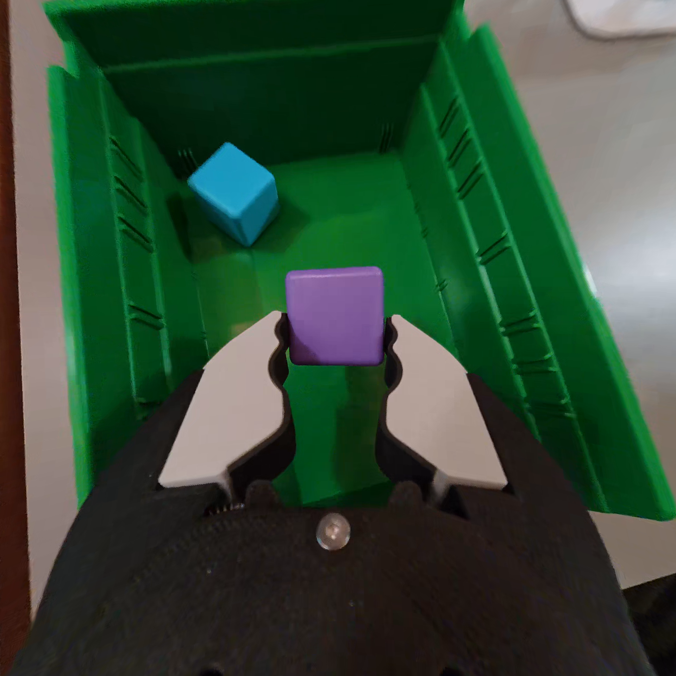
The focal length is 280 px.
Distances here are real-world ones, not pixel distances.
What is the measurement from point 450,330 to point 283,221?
0.519 feet

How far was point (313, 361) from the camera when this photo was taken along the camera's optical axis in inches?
4.93

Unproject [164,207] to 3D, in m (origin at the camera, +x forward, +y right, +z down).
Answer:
(0.190, -0.116, -0.087)

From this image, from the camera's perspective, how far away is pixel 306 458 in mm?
198

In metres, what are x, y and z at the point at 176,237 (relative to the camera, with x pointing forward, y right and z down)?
(0.198, -0.113, -0.070)

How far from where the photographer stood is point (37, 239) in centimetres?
21.6

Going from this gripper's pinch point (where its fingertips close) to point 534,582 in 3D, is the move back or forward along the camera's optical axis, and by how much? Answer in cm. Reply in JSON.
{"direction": "back", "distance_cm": 10.0}

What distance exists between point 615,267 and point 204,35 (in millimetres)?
339

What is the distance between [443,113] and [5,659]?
43.5 cm

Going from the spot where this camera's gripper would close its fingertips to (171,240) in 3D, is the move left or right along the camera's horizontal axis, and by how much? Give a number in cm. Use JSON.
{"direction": "left", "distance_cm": 10.9}

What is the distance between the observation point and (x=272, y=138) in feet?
0.700

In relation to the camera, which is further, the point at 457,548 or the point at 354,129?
the point at 354,129

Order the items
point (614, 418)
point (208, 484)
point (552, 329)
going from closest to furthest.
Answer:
point (208, 484) → point (614, 418) → point (552, 329)

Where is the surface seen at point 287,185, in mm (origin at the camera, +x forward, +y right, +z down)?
(233, -42, -125)

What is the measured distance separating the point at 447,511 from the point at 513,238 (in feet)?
0.481

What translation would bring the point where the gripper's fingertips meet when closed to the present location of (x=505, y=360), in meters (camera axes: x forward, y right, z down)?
(0.029, 0.104, 0.023)

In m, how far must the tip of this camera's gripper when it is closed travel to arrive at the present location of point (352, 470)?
0.116

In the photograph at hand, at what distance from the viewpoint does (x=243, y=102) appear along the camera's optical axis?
18.6 centimetres

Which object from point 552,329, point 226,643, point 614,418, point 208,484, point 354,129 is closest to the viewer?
point 226,643

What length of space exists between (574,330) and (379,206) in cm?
16.7

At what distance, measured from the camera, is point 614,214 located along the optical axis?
0.832 ft

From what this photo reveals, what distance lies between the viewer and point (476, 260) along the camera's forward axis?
18.0cm

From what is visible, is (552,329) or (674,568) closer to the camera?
(552,329)

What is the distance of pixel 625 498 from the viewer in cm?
12.3

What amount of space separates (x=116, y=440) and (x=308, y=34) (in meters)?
0.230

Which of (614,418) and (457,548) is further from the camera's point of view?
(614,418)

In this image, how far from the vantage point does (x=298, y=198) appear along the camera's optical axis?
0.760 feet
